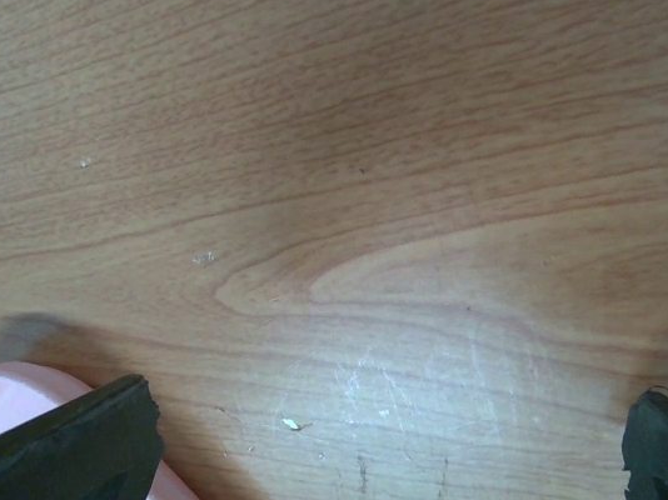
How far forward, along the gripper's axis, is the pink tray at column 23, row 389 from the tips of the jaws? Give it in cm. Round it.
3
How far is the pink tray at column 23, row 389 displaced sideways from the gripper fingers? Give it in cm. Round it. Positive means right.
-10
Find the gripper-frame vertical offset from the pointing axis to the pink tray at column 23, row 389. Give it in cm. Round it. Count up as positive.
-2
